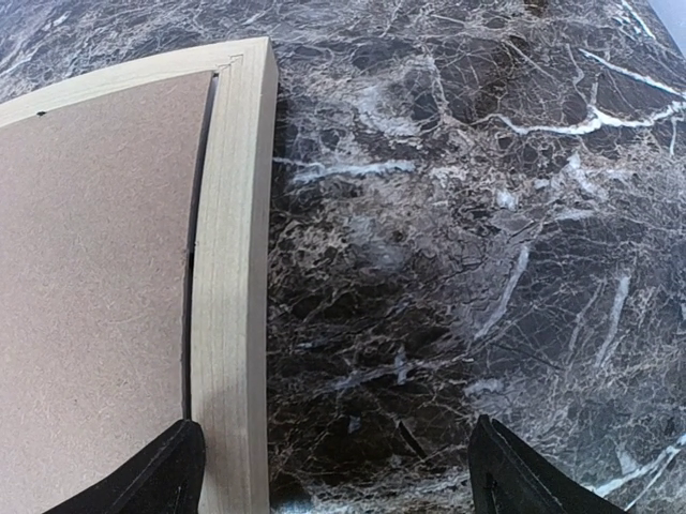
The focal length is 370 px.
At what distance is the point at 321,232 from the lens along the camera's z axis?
0.439ft

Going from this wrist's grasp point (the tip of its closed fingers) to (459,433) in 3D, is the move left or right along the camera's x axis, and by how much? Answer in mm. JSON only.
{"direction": "right", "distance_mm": 45}

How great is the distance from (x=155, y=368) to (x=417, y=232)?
10.2 centimetres

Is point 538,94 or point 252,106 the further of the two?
point 538,94

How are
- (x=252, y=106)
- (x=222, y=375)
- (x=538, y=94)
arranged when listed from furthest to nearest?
(x=538, y=94)
(x=252, y=106)
(x=222, y=375)

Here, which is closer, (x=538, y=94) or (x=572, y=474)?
(x=572, y=474)

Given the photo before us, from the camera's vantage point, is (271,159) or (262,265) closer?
(262,265)

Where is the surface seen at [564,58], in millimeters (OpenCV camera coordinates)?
(122, -105, 148)

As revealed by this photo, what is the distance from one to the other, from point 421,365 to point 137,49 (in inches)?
8.33

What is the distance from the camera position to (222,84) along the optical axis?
0.127 metres

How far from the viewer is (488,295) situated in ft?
0.412

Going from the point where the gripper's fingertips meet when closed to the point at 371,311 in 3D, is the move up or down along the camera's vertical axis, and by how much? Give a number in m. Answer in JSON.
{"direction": "up", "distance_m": 0.033}

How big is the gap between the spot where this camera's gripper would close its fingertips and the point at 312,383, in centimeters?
3.1

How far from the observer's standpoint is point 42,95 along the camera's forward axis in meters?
0.139

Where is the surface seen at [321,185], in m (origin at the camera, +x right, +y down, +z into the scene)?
(-0.005, -0.027, 0.138)

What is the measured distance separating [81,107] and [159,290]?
0.101 m

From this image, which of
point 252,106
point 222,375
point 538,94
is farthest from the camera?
point 538,94

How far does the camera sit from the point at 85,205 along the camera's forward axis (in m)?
0.120

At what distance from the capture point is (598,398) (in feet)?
0.372

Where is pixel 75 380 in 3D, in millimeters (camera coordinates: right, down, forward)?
(-96, 46, 108)

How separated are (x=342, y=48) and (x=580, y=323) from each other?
0.518 feet

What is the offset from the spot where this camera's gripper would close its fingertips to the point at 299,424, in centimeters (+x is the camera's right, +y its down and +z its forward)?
(-1.2, 0.7, 2.6)

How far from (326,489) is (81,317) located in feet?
0.357

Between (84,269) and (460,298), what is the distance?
139 millimetres

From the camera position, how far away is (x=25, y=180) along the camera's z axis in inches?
5.04

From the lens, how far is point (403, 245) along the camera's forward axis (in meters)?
0.131

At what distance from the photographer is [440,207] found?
134 millimetres
